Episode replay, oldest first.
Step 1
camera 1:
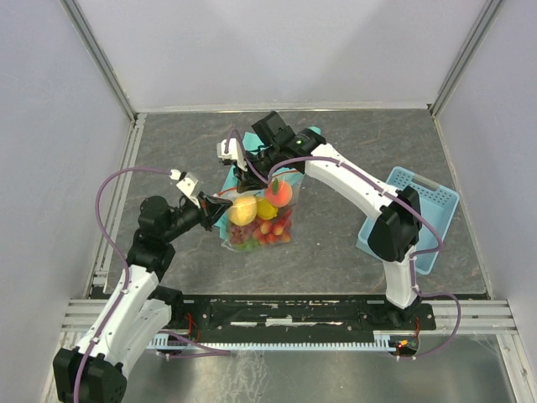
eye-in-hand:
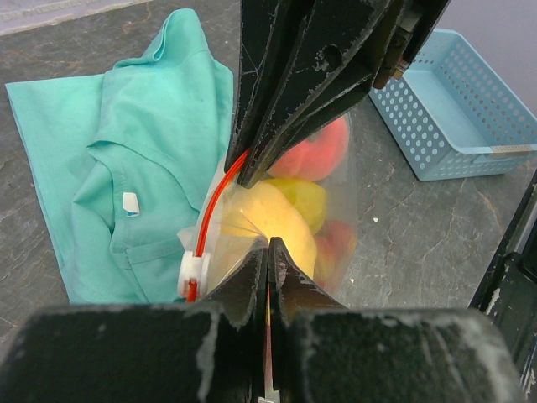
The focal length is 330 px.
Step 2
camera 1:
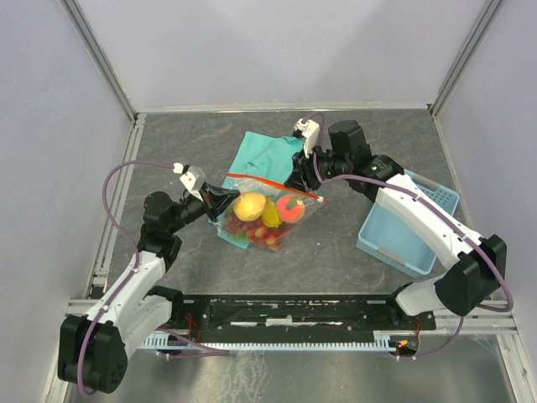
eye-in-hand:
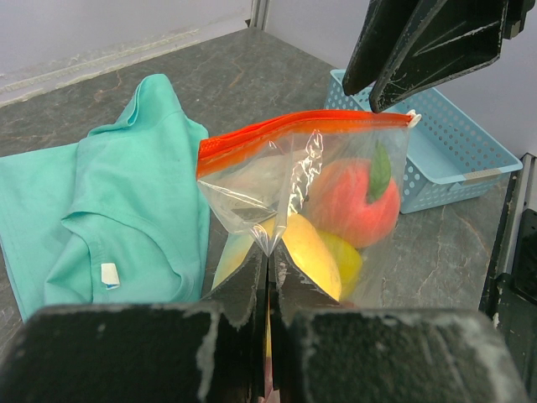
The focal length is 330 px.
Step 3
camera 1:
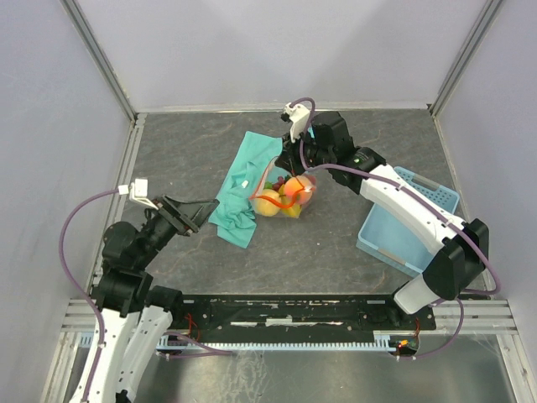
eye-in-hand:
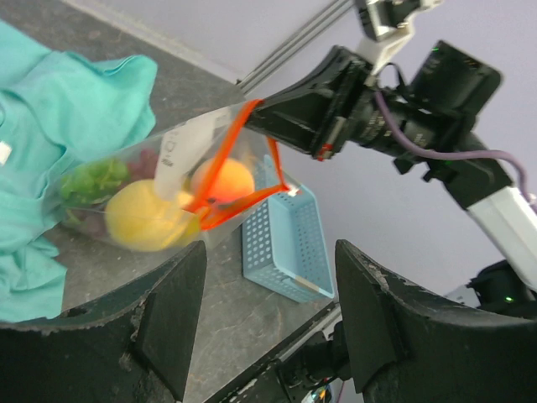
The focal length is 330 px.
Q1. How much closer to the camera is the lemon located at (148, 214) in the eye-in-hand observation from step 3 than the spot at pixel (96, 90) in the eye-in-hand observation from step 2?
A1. 23.8 centimeters

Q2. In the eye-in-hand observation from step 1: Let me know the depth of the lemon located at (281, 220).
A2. 20.2 centimeters

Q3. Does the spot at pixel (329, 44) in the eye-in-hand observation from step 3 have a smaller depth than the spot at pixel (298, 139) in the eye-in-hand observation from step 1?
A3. no

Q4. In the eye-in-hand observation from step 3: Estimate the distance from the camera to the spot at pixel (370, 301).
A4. 9.2 centimeters

